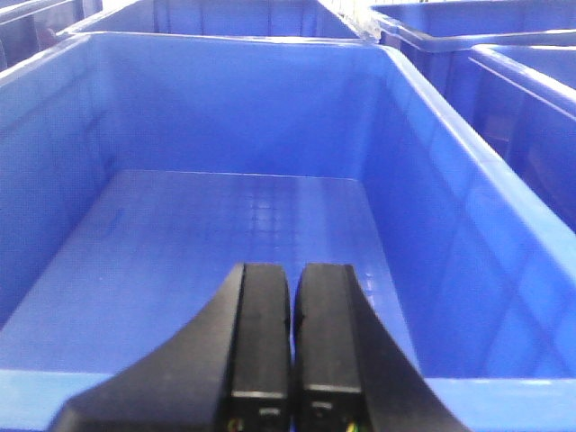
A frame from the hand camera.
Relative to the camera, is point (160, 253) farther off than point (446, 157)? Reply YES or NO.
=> YES
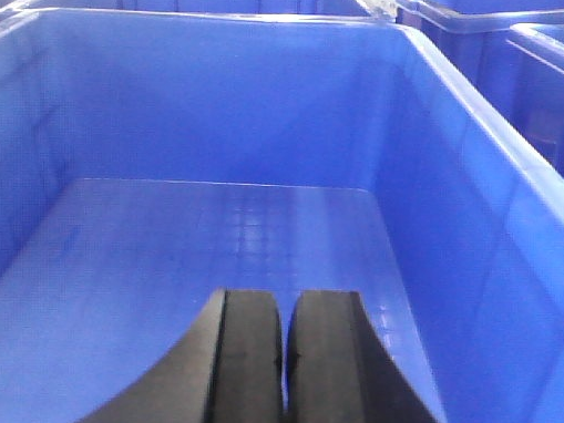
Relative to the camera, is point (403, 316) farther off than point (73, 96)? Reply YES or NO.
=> NO
